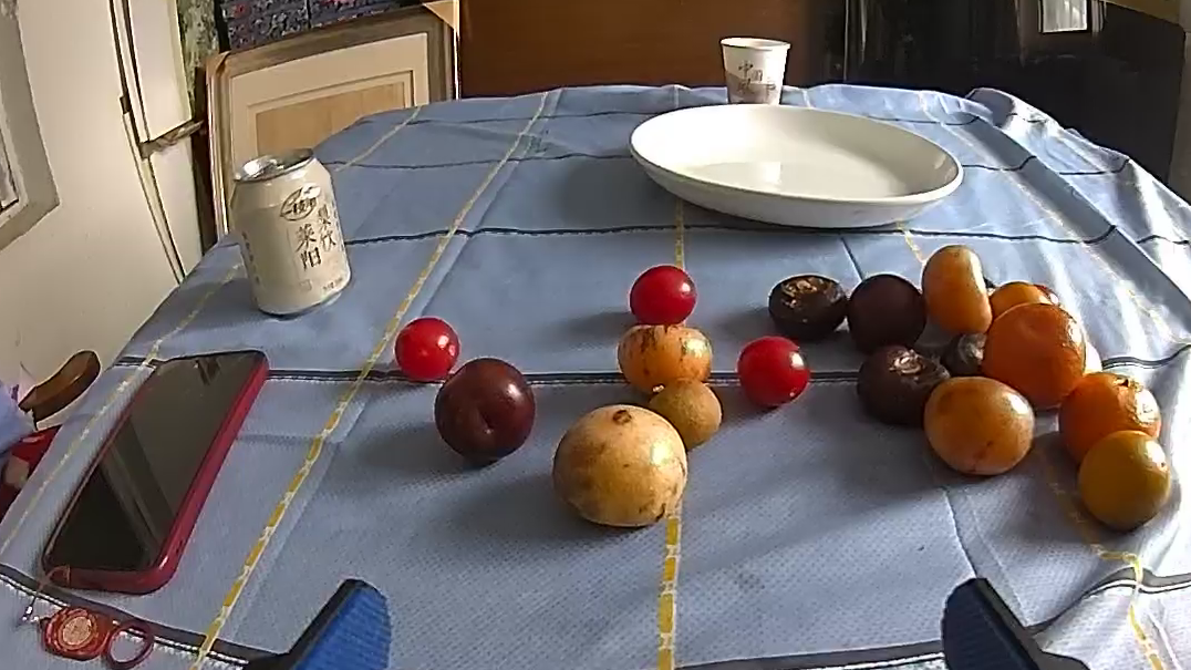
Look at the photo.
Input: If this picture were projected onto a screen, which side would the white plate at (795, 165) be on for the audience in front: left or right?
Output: right
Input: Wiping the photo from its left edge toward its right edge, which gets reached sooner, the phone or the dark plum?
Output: the phone
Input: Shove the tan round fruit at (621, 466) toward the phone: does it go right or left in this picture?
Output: left
